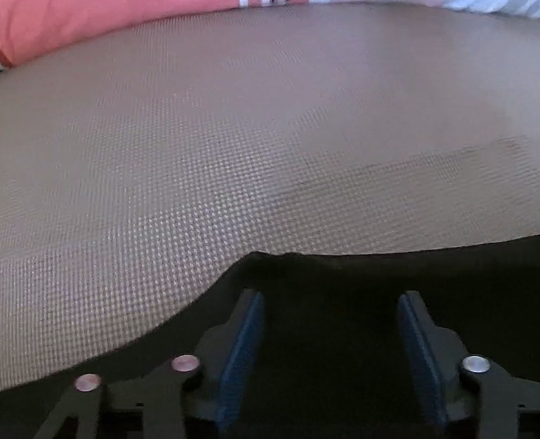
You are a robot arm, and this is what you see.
- which one is more distant the black pants at (440, 277) or the taupe bed at (245, 137)
- the taupe bed
- Please report how much more distance separates the camera from pixel (440, 203) than from pixel (155, 333). No need to be exact. Don't use digits.
- four centimetres
- Are the camera and pixel (155, 272) separated by more than 6.8 centimetres? Write 1 for yes and 0 for no.
- 1
- Depth reading at pixel (519, 214)? No need to be exact. Don't use digits.
- seventeen centimetres
- From the camera's point of view, is pixel (37, 268) or pixel (154, 23) farther away?
- pixel (154, 23)
